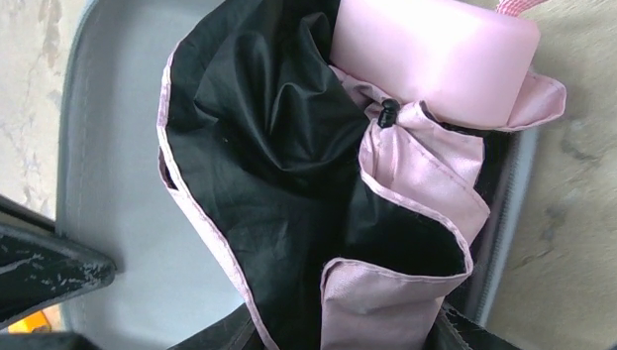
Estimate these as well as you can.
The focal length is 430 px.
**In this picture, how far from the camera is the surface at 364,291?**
3.4 inches

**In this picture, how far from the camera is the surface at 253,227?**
3.6 inches

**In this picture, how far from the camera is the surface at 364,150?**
3.6 inches

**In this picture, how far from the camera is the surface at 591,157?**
4.5 inches

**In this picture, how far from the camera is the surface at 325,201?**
3.6 inches

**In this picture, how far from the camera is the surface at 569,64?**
4.6 inches

